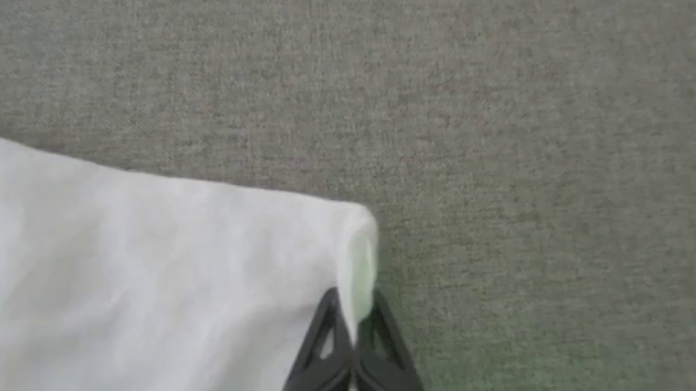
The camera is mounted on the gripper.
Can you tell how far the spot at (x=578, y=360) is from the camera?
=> Around 9.8 centimeters
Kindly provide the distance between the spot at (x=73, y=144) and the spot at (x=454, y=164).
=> Around 9.8 centimeters
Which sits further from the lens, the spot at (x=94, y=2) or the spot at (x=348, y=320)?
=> The spot at (x=94, y=2)
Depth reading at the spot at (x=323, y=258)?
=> Around 9.9 centimeters
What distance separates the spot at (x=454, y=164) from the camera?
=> Around 11.5 centimeters
